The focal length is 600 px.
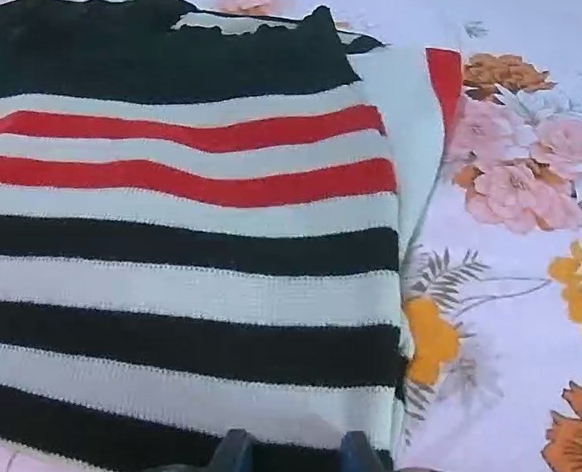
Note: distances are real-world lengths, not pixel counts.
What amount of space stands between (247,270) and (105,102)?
13.1cm

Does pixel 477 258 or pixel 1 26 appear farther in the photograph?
pixel 1 26

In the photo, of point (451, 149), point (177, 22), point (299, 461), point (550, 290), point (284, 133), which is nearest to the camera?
point (299, 461)

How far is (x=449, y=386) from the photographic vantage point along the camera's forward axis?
0.585 ft

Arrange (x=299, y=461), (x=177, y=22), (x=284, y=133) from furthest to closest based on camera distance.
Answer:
1. (x=177, y=22)
2. (x=284, y=133)
3. (x=299, y=461)

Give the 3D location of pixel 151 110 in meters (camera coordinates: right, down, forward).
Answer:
(-0.063, -0.058, 0.263)

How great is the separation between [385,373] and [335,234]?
0.175 ft

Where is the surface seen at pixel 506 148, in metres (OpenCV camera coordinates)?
(0.102, -0.044, 0.271)

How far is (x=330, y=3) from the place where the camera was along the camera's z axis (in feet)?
1.26

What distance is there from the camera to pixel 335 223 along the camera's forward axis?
0.20 m

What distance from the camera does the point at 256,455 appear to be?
0.15 m

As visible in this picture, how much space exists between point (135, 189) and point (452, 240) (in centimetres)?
12.3

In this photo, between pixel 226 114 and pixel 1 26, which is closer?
pixel 226 114

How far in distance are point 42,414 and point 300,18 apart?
0.29 m

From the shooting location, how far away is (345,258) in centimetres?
19.4

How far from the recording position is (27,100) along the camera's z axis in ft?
0.89

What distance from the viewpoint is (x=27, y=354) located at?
177mm

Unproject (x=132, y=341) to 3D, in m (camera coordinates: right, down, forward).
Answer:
(-0.049, 0.032, 0.178)

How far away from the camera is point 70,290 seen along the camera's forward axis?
0.631 feet

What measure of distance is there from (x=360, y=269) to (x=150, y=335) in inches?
2.75

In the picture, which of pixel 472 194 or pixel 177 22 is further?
pixel 177 22

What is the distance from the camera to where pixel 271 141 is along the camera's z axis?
239mm

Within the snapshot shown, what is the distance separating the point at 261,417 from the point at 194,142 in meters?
0.13
